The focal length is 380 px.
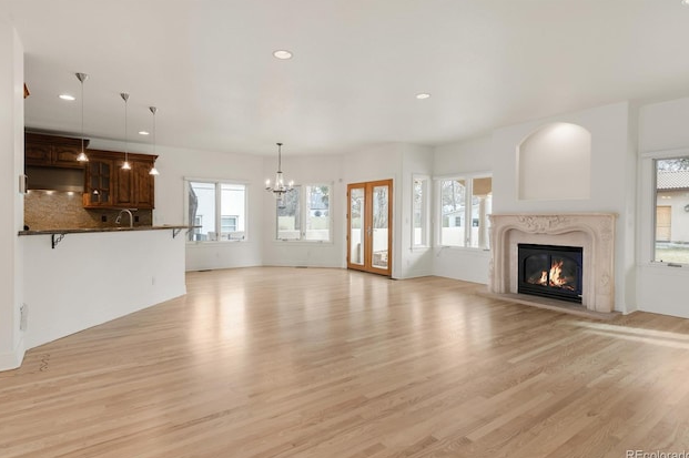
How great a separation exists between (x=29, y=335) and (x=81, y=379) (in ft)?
3.86

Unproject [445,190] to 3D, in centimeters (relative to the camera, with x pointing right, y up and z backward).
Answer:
(226, 87, -857)

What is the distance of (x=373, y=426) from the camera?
2.40m

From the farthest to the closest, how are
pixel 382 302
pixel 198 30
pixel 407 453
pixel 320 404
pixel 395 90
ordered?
pixel 382 302 → pixel 395 90 → pixel 198 30 → pixel 320 404 → pixel 407 453

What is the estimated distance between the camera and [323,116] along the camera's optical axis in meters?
6.12

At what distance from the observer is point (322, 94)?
5020 millimetres

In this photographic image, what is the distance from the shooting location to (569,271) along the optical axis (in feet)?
19.5

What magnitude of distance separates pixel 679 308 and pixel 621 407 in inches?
143

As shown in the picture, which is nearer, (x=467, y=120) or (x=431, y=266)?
(x=467, y=120)

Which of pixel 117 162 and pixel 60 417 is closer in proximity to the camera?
pixel 60 417

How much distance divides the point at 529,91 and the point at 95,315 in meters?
6.04

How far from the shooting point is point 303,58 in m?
3.86

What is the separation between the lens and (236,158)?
9844mm

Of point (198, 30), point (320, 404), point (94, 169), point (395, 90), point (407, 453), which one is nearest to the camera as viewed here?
point (407, 453)

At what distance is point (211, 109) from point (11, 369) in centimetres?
399

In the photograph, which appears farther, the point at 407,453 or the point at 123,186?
the point at 123,186

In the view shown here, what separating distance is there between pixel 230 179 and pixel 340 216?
9.72 feet

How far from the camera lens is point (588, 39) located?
11.3ft

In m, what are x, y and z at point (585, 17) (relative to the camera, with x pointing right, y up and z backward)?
(1.94, 1.71, -3.08)

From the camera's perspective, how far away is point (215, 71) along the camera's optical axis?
423cm

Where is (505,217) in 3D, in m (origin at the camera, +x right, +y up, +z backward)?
(2.75, 0.19, -6.54)

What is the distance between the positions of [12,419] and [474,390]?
314cm

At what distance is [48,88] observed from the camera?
4.86m
